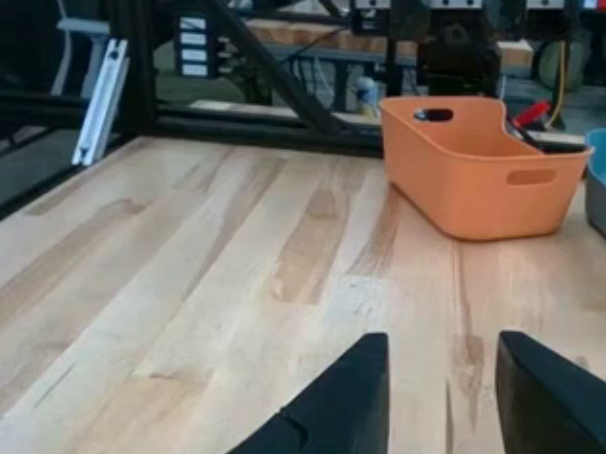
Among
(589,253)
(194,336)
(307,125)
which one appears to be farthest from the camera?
(307,125)

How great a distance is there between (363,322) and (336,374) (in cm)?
31.9

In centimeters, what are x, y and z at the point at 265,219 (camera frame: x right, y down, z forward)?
(-3.0, -0.6, 55.3)

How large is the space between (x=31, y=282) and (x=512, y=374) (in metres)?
0.415

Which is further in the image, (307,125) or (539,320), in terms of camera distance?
(307,125)

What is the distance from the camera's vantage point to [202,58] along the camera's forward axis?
173.7cm

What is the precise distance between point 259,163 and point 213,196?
104 millimetres

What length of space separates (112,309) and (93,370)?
65 millimetres

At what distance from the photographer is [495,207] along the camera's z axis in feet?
1.622

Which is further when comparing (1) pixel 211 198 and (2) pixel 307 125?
(2) pixel 307 125

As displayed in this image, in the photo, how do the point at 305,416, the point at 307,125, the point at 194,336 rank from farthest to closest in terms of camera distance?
the point at 307,125 > the point at 194,336 > the point at 305,416

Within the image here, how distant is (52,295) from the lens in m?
0.431

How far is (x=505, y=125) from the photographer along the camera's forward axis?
2.067 feet

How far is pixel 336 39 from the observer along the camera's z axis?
156.3 cm

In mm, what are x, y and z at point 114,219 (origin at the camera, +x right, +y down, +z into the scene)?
(-154, -5, 547)

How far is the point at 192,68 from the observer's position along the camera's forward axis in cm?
173.8

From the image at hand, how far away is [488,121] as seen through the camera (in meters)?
0.634

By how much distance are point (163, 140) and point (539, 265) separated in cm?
45.5

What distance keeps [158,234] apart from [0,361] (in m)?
0.177

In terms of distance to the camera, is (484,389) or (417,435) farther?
(484,389)

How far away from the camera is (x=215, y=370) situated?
0.356 meters

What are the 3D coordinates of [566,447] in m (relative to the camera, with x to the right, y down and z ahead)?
(0.032, 0.027, 0.070)

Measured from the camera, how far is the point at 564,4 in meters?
0.489
